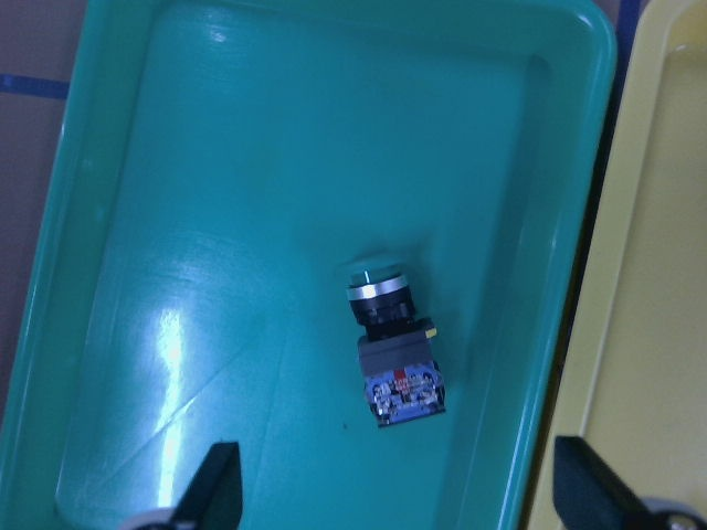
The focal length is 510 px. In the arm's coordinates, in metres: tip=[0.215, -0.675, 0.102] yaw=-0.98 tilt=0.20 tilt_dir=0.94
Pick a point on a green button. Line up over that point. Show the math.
Green button: at (391, 342)
Going straight down, the gripper lands at: (394, 405)
Offset right in the image ≈ 0.000 m
Offset up in the image ≈ 0.028 m
Image right, in the arm's axes = (cos(yaw), sin(yaw)) = (cos(-0.98), sin(-0.98)) = (0.557, -0.830)
Image up, in the arm's axes = (-sin(yaw), cos(yaw)) = (0.830, 0.557)
Move = offset right × image right + offset up × image up = 0.000 × (0.557, -0.830) + 0.028 × (0.830, 0.557) = (0.023, 0.016) m
Target = tip + move = (0.215, -0.675) + (0.023, 0.016) = (0.238, -0.659) m
Length of the move = √(0.023² + 0.016²) = 0.028 m
Lined up to begin with (within 0.02 m)? 0.028 ≥ 0.02, so no
